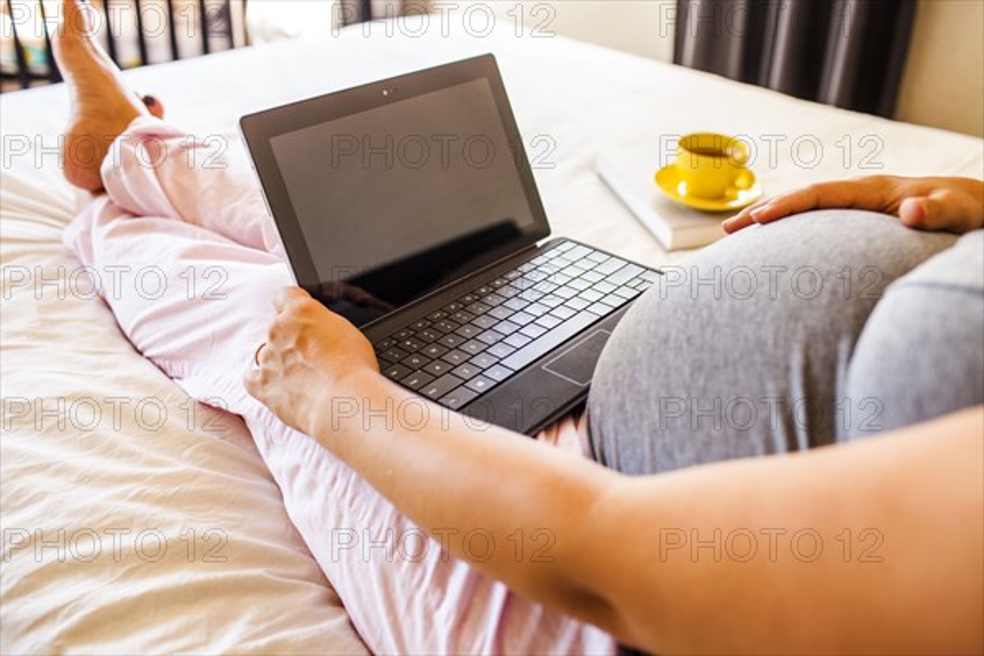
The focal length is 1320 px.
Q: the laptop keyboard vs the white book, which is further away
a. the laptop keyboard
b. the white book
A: b.
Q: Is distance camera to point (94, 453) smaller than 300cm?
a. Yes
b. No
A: a.
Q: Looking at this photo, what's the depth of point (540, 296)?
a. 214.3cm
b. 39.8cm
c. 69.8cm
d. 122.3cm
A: d.
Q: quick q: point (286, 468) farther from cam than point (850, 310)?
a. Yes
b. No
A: a.
